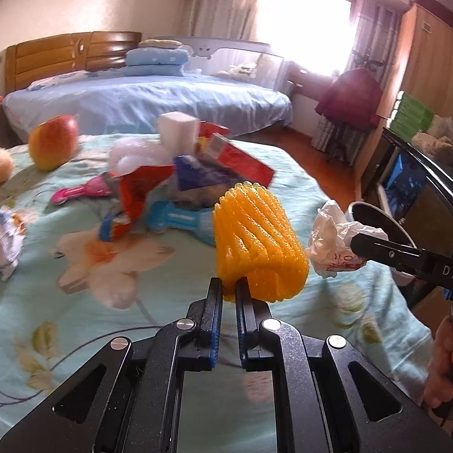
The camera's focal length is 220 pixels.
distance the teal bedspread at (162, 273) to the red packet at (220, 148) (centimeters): 14.1
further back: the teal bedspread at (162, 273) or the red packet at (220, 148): red packet
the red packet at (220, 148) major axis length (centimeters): 7.9
